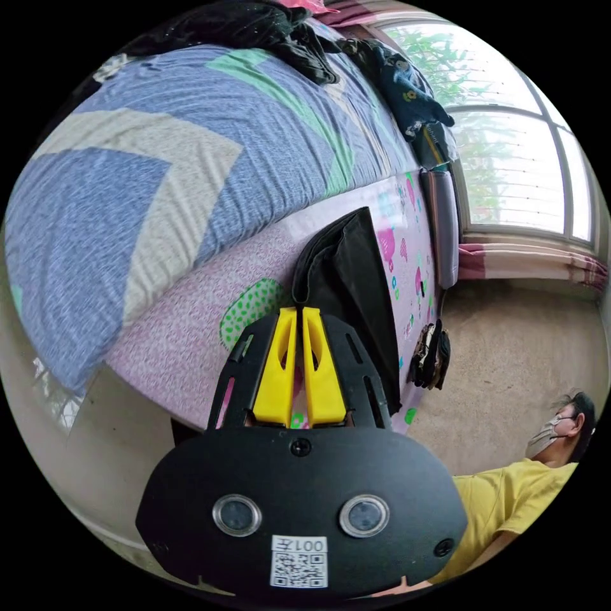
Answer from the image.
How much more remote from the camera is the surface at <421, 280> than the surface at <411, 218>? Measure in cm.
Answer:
19.6
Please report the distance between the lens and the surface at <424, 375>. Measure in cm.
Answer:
101.0
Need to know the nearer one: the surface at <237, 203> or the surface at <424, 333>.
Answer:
surface at <237, 203>
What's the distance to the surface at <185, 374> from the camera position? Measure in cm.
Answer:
20.6
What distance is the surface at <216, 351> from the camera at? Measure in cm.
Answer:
23.9
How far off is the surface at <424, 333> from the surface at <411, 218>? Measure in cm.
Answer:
77.8
